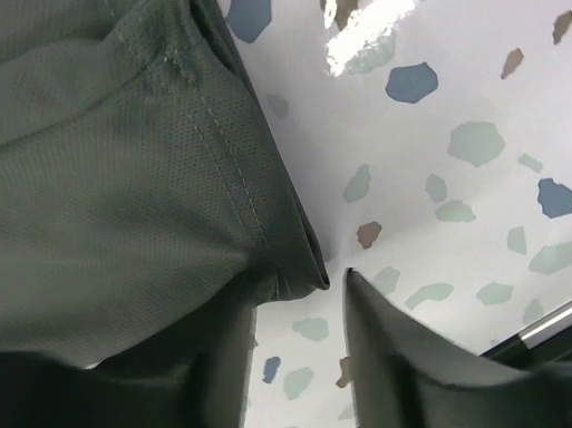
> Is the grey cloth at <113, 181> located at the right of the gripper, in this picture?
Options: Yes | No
No
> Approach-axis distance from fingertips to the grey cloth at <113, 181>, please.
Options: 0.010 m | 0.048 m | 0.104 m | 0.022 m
0.010 m
